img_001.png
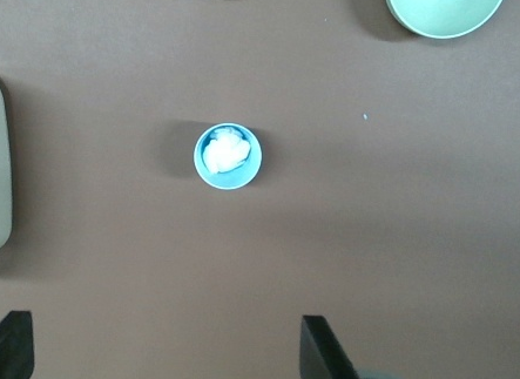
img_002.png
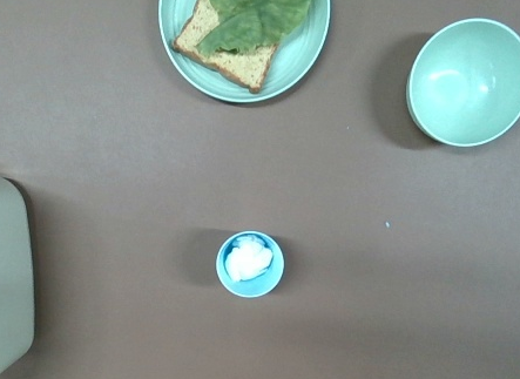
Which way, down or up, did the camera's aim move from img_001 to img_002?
up
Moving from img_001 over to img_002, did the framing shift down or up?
up
